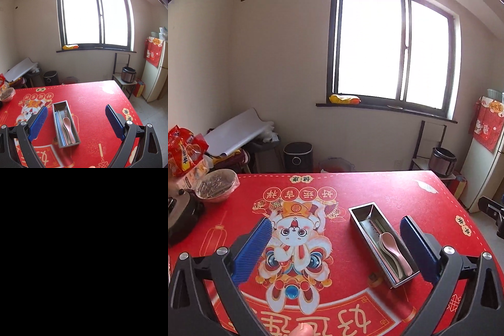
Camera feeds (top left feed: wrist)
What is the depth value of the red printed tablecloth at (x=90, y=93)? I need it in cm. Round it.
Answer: Looks like 60 cm.
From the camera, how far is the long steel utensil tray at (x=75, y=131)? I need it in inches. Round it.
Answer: Approximately 12 in.
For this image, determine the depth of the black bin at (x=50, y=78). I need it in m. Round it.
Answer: Looks like 1.15 m.
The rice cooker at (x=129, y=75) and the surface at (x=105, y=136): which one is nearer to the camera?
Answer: The surface at (x=105, y=136), by the look of it.
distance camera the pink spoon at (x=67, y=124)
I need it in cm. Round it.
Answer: Somewhere near 36 cm.
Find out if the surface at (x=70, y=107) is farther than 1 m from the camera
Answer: No.
